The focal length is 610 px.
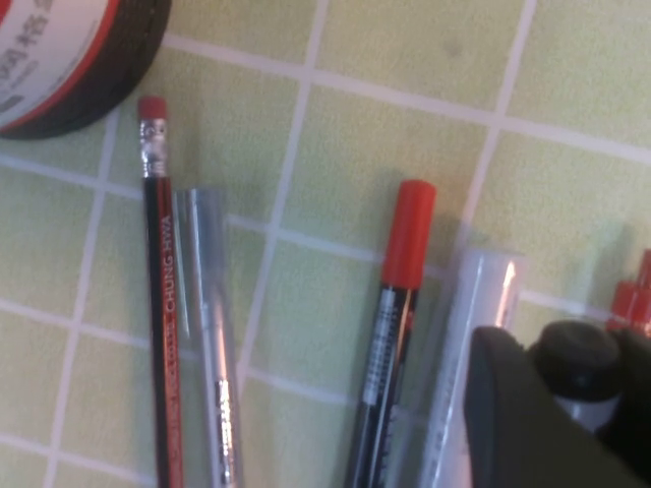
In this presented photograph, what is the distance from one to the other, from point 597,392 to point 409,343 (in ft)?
0.100

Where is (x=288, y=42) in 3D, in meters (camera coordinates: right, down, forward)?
(-0.007, -0.053, 0.156)

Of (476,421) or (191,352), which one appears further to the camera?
(191,352)

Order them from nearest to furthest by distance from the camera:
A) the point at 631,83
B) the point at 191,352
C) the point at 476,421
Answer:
the point at 476,421, the point at 631,83, the point at 191,352

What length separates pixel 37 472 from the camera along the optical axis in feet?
0.604

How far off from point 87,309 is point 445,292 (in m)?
0.099

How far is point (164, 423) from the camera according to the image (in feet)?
0.547

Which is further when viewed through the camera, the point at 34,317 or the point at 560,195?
the point at 34,317

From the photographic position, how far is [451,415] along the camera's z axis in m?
0.083

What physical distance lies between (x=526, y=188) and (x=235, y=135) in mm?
76

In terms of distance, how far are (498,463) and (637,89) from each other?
114mm

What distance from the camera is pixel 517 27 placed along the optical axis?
0.150 metres

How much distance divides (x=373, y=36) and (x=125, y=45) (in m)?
0.059

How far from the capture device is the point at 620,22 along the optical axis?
14.8 cm

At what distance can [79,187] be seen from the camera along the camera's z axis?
0.549ft

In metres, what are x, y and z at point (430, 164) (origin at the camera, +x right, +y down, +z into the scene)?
(0.029, -0.022, 0.157)

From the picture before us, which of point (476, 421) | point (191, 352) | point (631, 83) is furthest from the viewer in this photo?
point (191, 352)

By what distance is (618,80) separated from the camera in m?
0.150

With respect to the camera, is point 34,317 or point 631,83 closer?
point 631,83

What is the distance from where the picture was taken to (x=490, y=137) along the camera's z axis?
155 mm

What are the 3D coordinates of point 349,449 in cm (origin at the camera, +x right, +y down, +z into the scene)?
(0.9, 5.4, 16.7)

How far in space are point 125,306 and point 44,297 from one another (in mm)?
23

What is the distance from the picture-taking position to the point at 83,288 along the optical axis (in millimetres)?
173
